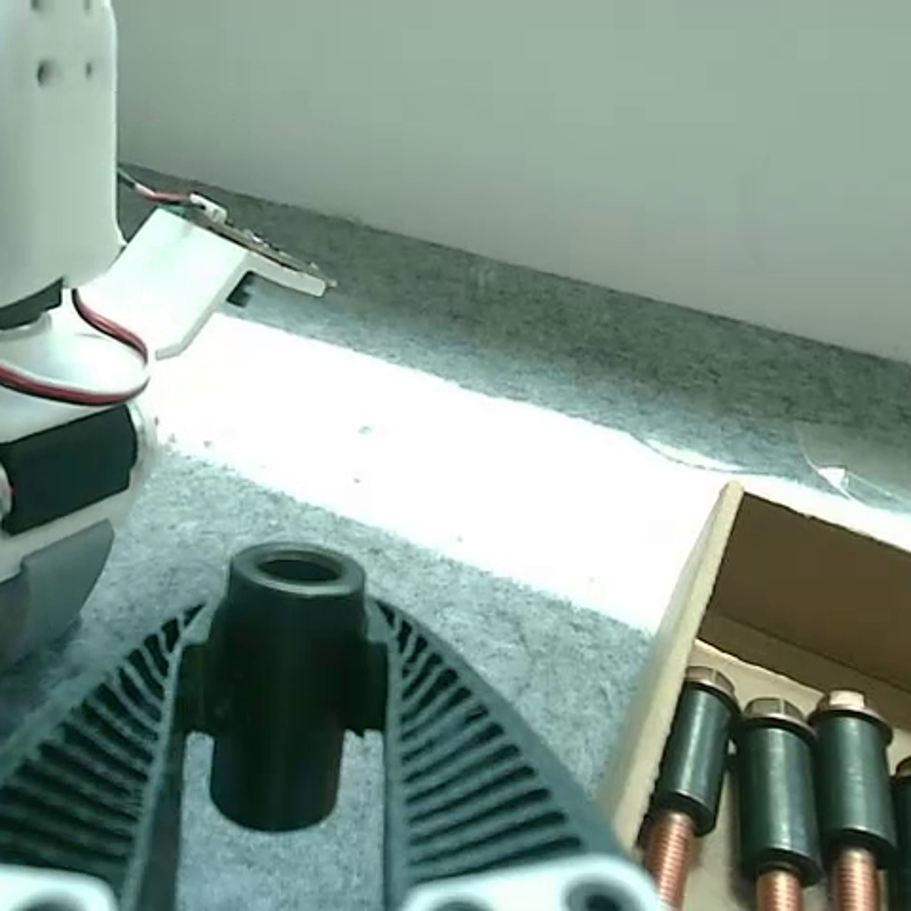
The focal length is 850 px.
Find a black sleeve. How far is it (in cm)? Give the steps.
Position in the image: (283, 686)
Edges: (277, 831), (309, 545)
Size in pixels = sqrt((309 - 277)^2 + (831 - 545)^2) = 288 px
Physical size: about 4.0 cm
Distance = focal length * physical size / size in pixels = 850 * 4.0 / 288 = 11.8 cm
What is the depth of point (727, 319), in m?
0.44
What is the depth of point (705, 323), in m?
0.43
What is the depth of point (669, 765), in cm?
21.9
